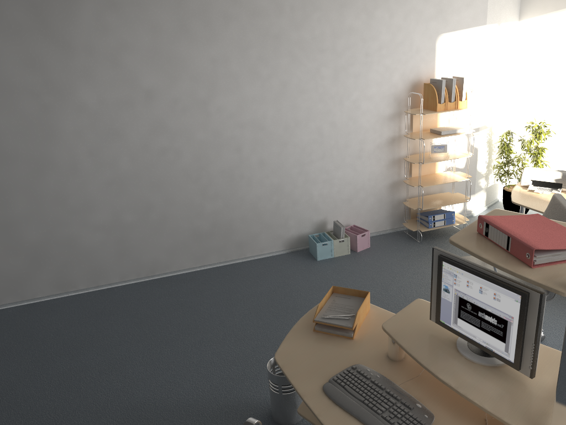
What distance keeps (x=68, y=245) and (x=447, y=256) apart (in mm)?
3713

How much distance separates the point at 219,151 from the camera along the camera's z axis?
15.6ft

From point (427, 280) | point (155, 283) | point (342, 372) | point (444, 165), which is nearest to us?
point (342, 372)

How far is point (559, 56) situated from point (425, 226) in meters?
2.42

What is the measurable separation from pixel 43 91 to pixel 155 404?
2730mm

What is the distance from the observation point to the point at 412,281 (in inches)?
178

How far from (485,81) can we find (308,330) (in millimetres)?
4004

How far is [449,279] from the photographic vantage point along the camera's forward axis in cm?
213

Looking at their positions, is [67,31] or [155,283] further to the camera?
[155,283]

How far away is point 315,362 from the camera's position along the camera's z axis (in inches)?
94.6

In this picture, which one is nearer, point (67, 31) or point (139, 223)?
point (67, 31)

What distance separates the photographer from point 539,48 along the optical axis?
18.3 feet

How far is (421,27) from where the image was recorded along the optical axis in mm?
4936

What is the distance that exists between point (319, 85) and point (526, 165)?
8.47 feet

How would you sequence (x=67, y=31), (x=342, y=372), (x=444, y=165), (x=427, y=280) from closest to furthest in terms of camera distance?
(x=342, y=372), (x=67, y=31), (x=427, y=280), (x=444, y=165)

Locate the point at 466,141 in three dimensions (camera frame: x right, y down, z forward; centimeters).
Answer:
(207, -79, 553)

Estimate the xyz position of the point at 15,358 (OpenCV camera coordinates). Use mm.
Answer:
(-2102, 1147, 3847)

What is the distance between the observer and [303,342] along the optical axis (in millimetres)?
2555

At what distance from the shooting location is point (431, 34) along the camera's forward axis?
4.99m

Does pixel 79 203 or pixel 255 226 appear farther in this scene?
pixel 255 226

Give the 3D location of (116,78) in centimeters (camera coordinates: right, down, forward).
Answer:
(-145, -117, 428)

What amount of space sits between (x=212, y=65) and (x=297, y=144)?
1.13m

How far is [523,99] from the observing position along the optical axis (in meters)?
5.85
